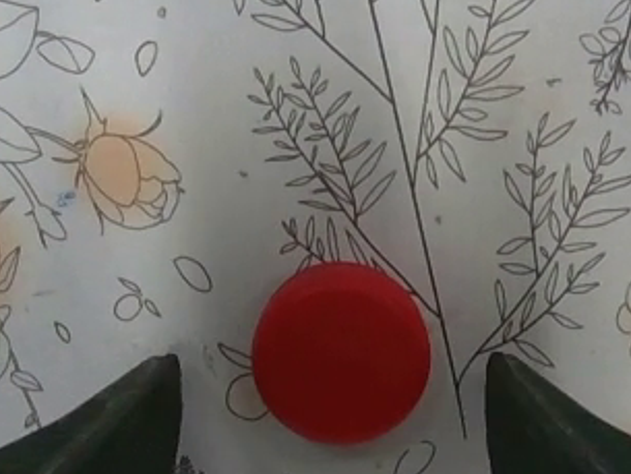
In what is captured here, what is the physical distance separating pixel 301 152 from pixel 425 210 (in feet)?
0.081

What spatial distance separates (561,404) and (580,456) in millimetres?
22

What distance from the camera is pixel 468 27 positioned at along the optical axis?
0.144 meters

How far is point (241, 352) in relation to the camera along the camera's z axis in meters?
0.153

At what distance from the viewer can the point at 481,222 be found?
0.148m

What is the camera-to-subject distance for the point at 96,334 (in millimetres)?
153

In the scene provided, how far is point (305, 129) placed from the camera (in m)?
0.147

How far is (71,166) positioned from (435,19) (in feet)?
0.231

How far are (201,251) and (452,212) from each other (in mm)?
46

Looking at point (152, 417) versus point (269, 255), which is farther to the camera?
point (269, 255)

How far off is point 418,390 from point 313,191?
4.0cm

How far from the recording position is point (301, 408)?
142 millimetres

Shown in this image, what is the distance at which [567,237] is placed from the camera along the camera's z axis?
0.485ft

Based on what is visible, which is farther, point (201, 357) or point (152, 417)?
point (201, 357)

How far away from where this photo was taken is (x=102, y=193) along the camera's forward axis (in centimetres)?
15.0

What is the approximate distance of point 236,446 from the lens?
6.10 inches

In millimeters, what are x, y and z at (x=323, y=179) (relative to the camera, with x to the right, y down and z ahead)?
(2, -10, 148)

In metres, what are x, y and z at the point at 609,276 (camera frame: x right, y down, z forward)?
(0.054, 0.007, 0.148)

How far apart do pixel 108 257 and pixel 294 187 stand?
37 millimetres

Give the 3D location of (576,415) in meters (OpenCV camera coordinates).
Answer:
(0.036, 0.025, 0.110)
